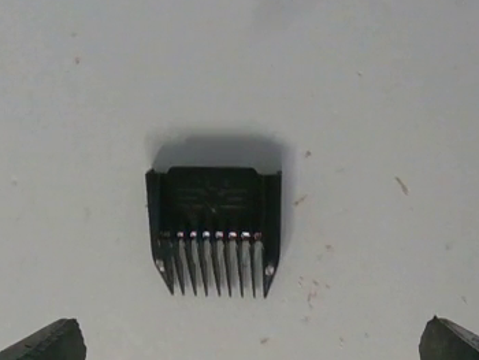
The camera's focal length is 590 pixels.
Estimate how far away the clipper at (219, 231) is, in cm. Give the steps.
Real size ≈ 4.8 cm
Edges: (150, 229), (279, 233)
Apparent size = √((279 - 150)² + (233 - 229)²) = 129 px
Depth = focal length × real size / apparent size = 590 × 4.8 / 129 = 22.0 cm
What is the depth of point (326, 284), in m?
0.23
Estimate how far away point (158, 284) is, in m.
0.24
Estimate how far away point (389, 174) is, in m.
0.21
